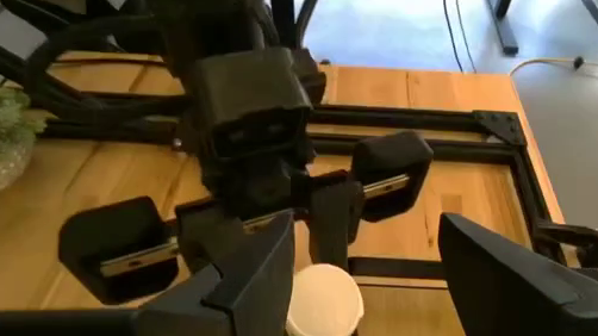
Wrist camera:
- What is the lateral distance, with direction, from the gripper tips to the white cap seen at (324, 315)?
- Probably 15 mm to the left.
